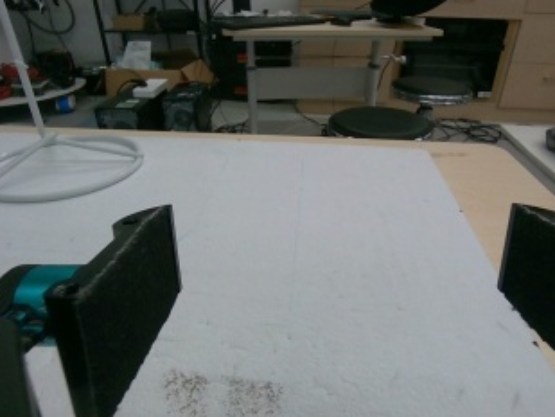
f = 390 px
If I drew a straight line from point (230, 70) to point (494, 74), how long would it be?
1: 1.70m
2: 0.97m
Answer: 1
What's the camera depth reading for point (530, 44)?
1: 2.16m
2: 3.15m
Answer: 1
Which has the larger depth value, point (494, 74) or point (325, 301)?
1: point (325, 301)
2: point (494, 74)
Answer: 2
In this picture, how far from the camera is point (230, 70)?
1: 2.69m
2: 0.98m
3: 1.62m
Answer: 1
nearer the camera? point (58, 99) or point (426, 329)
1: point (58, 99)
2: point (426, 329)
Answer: 2
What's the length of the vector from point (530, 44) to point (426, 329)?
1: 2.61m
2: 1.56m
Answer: 1
